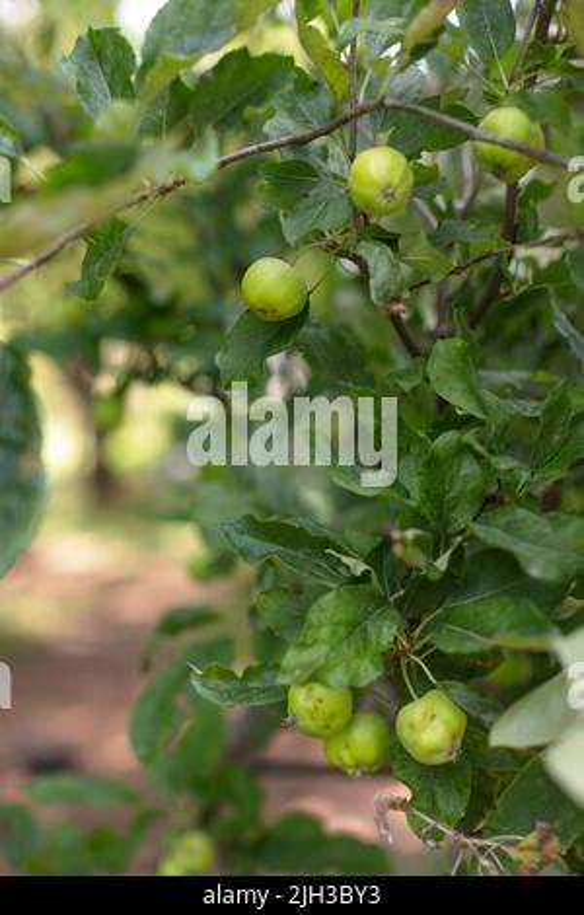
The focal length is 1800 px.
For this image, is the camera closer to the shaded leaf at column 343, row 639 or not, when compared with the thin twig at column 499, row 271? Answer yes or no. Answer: yes
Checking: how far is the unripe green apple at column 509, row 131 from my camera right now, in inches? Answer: 38.8 inches
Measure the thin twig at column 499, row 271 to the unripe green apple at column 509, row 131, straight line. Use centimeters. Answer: 18.1 centimeters
